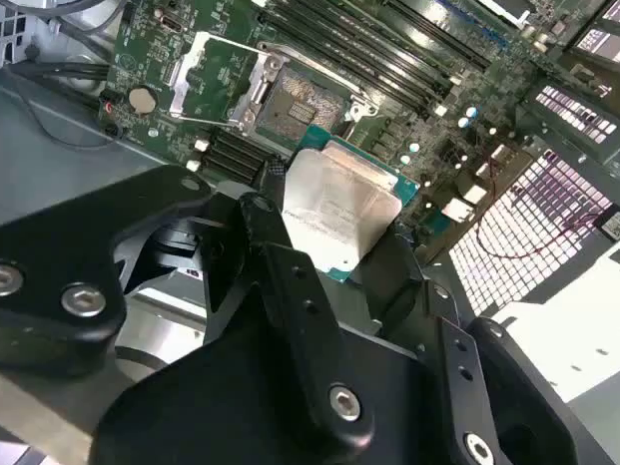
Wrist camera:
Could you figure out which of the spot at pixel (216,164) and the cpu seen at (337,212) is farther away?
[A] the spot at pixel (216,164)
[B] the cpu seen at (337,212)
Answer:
[A]
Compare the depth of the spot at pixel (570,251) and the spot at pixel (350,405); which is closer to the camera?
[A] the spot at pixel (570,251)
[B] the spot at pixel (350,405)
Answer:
[B]
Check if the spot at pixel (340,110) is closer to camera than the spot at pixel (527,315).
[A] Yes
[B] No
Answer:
[B]
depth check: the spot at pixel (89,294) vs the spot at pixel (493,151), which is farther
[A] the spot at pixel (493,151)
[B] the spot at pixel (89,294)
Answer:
[A]
